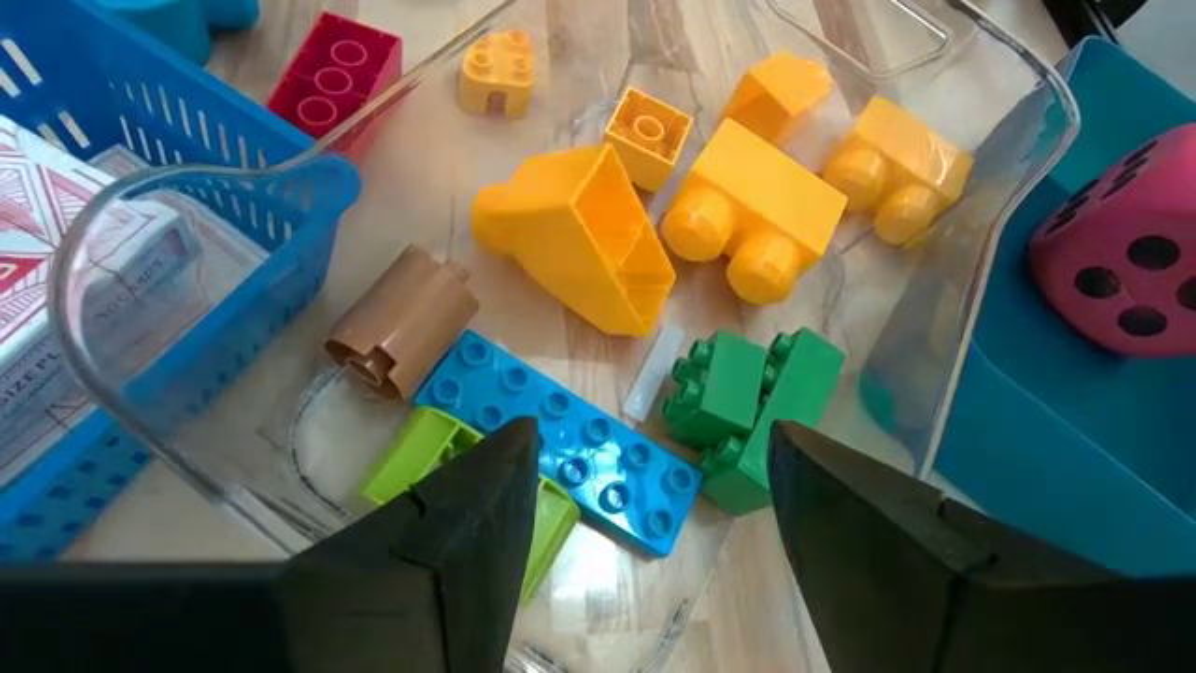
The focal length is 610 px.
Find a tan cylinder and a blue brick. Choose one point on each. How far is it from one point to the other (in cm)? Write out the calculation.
Tan cylinder: pixel (400, 328), depth ≈ 18.3 cm
Blue brick: pixel (632, 485), depth ≈ 20.3 cm
Difference across the image ≈ 8.8 cm
Depth difference = 20.3 − 18.3 = 2.0 cm
Distance = √(difference across the image² + depth difference²) = √(8.8² + 2.0²) = 9.0 cm
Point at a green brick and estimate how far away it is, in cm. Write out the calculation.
Position in the image: (804, 367)
Edge pixels: (720, 507), (823, 338)
Apparent span = √((823 − 720)² + (507 − 338)²) = 198 px
Actual span ≈ 7.1 cm
Distance from the camera = focal length × actual span / apparent span = 610 × 7.1 / 198 = 21.9 cm
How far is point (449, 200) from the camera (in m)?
0.245
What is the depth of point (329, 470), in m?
0.190
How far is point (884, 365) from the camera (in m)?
0.257
